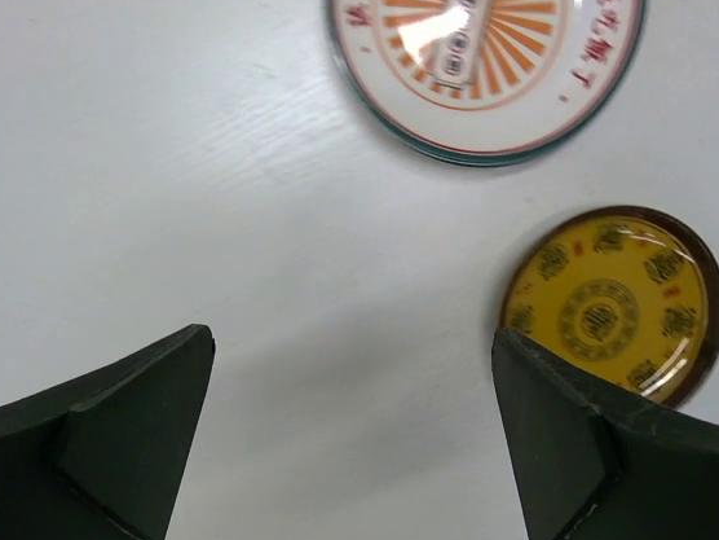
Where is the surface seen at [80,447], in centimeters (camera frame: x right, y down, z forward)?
(-4.7, 3.0, 8.5)

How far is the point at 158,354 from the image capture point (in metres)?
0.12

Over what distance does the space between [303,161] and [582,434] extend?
10.26 inches

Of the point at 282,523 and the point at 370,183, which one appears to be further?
the point at 282,523

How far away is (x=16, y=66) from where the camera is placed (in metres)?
0.30

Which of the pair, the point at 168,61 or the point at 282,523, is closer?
the point at 168,61

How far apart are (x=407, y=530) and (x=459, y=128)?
27.4 centimetres

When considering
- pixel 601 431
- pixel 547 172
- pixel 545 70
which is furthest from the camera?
pixel 547 172

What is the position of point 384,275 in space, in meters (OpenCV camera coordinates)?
(0.016, 0.003, 0.328)

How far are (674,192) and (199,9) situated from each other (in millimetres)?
317

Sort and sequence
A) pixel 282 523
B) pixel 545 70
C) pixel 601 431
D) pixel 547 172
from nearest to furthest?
pixel 601 431 → pixel 545 70 → pixel 547 172 → pixel 282 523

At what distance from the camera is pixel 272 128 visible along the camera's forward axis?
1.026 ft

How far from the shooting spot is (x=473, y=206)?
0.32m

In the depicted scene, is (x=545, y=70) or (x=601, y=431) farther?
(x=545, y=70)

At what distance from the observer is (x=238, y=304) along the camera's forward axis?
0.33 metres

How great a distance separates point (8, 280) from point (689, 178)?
0.44m

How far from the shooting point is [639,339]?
0.33m

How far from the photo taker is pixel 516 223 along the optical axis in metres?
0.33

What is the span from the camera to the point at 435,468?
34.8cm

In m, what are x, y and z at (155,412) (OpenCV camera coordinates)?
(-0.046, 0.032, 0.114)

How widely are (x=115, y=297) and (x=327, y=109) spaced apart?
0.18m

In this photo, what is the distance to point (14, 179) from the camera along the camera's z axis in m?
0.31

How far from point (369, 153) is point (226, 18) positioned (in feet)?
0.38
